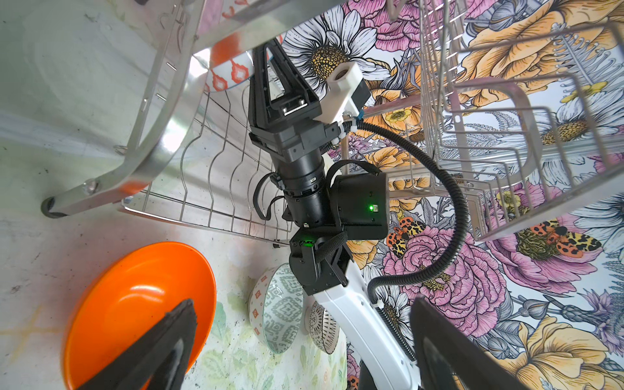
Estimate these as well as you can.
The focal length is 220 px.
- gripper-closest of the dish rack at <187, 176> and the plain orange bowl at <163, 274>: the plain orange bowl
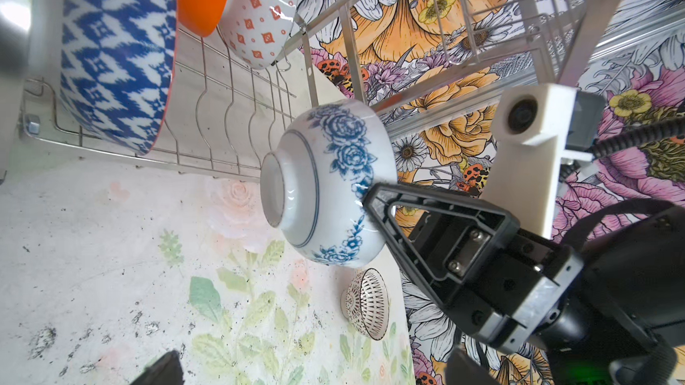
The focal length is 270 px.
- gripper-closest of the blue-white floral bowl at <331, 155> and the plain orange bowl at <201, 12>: the blue-white floral bowl
